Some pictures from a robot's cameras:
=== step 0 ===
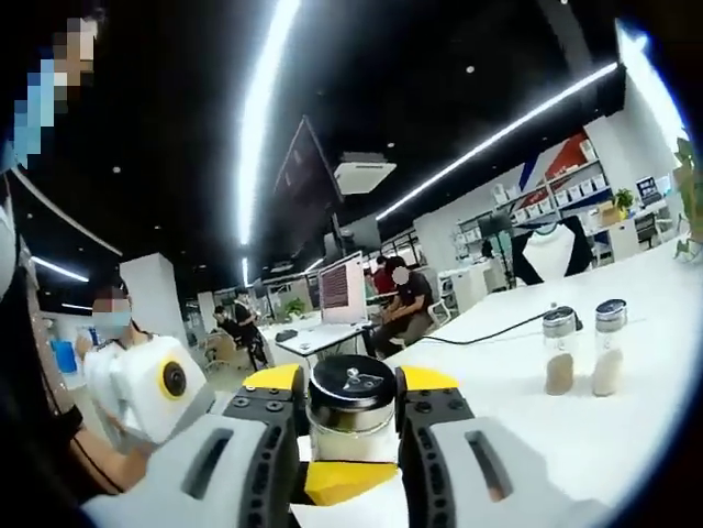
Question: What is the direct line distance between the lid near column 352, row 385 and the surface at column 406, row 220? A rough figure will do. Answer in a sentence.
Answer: The distance separating the lid near column 352, row 385 and the surface at column 406, row 220 is roughly 6.0 m.

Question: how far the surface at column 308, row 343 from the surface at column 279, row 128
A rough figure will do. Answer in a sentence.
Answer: The surface at column 279, row 128 lies at a distance from the surface at column 308, row 343 of about 2.2 m.

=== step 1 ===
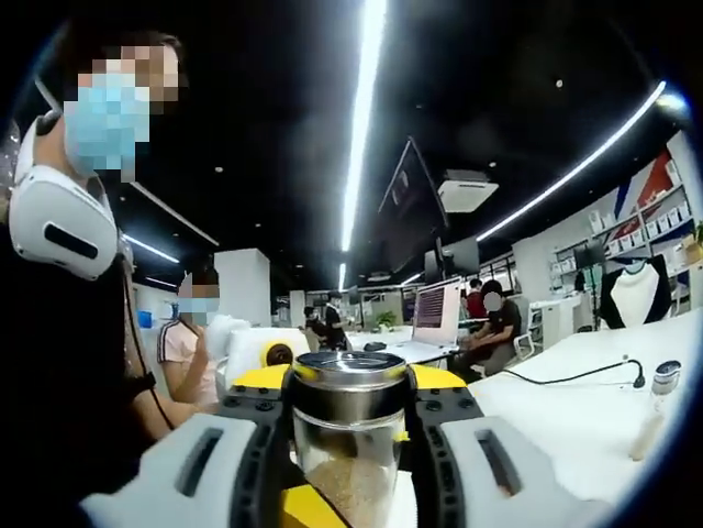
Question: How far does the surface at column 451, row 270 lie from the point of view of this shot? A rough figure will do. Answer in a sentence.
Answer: The distance from the camera to the surface at column 451, row 270 comes out to 1.9 m.

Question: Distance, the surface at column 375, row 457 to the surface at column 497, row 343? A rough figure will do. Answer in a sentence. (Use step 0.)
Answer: The distance separating the surface at column 375, row 457 and the surface at column 497, row 343 is roughly 0.5 m.

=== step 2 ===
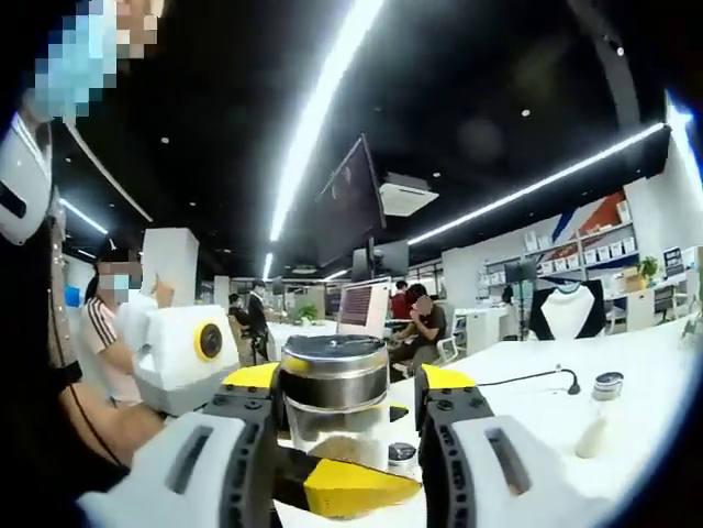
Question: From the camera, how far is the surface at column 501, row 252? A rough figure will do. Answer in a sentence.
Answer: The camera depth at the surface at column 501, row 252 is 4.7 m.

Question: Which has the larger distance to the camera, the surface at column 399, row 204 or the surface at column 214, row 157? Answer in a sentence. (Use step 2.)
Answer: Between the surface at column 399, row 204 and the surface at column 214, row 157, the object deeper in the scene is the surface at column 399, row 204.

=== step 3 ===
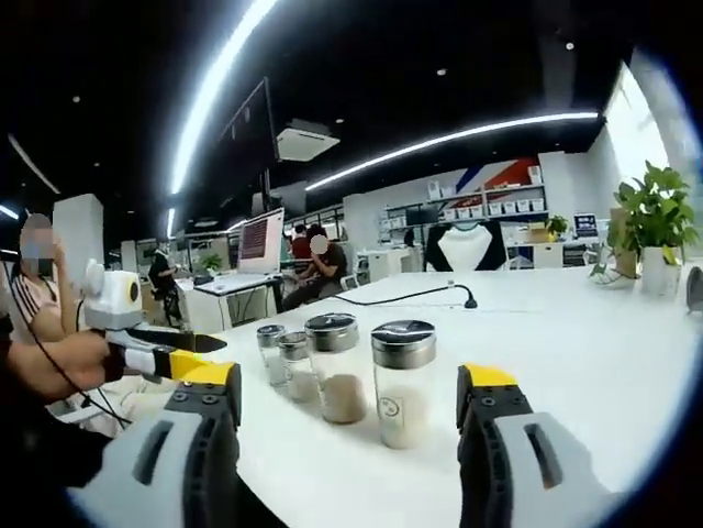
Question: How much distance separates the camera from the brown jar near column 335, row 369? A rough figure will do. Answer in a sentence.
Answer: The distance from the camera to the brown jar near column 335, row 369 comes out to 0.2 m.

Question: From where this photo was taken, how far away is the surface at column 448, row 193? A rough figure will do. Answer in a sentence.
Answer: The distance from the camera to the surface at column 448, row 193 is 4.9 m.

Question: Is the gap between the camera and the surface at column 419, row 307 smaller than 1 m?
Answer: Yes.

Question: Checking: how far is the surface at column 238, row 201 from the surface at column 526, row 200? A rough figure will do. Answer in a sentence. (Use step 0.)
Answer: The estimated distance from the surface at column 526, row 200 to the surface at column 238, row 201 is 5.5 m.

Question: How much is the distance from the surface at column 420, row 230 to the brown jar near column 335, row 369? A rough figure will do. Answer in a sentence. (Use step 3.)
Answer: The Euclidean distance from the surface at column 420, row 230 to the brown jar near column 335, row 369 measures 4.0 m.

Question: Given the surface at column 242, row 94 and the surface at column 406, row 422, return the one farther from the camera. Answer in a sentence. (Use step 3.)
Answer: Seen from the camera, of the surface at column 242, row 94 and the surface at column 406, row 422 the further one is the surface at column 242, row 94.

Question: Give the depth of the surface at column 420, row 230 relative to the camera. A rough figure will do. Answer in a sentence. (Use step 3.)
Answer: Relative to the camera, the surface at column 420, row 230 sits at a depth of 3.9 m.

